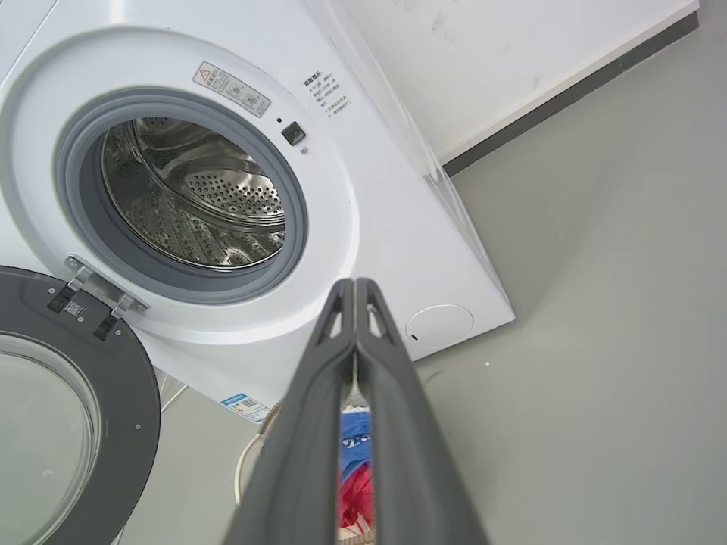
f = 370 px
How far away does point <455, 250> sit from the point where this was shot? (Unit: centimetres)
52.7 centimetres
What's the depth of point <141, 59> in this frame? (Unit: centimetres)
37.5 centimetres
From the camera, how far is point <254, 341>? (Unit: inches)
25.4 inches
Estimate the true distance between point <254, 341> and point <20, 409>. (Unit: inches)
12.9 inches
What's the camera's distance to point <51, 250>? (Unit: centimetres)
53.9 centimetres
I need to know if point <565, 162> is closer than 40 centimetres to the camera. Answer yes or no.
No
